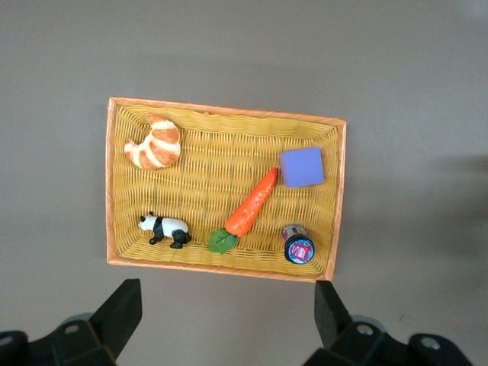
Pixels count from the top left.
- From the wrist camera's point of view, how high or low is the croissant @ x=160, y=149 relative to the gripper's aim?
A) 9.5 cm up B) 9.5 cm down
- A
- From the camera's perspective on the wrist, up or down to point at the purple block @ x=300, y=164?
A) down B) up
- B
- Need depth of the carrot @ x=223, y=240 from the camera.
A) 111.5 cm B) 52.8 cm
- B
- Checking alignment with the carrot @ x=223, y=240: does the arm go left or right?
A) left B) right
- A
